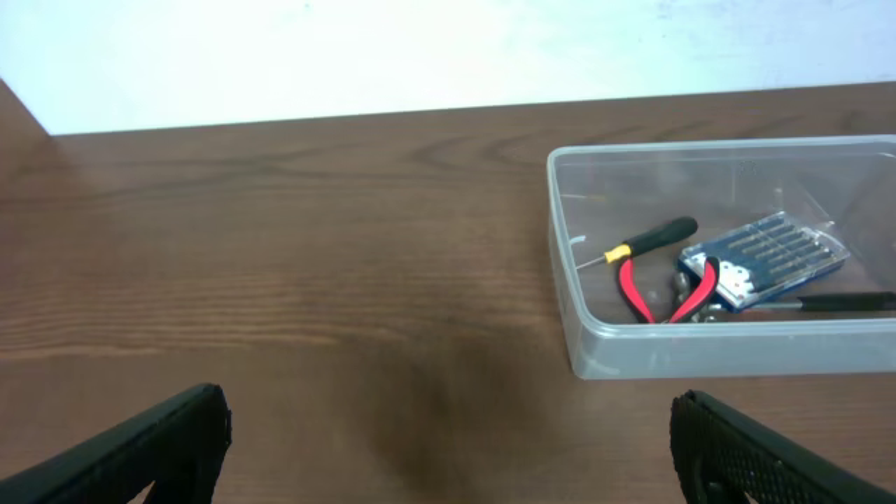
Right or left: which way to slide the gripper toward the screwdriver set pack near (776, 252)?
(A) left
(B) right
B

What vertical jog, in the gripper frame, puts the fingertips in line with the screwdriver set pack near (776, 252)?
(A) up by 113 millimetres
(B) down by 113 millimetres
B

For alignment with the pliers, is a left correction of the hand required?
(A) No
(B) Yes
A

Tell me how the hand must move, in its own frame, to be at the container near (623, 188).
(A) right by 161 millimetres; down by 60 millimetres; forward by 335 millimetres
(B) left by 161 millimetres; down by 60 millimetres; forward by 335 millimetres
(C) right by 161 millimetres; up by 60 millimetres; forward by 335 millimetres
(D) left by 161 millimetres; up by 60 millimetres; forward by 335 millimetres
A

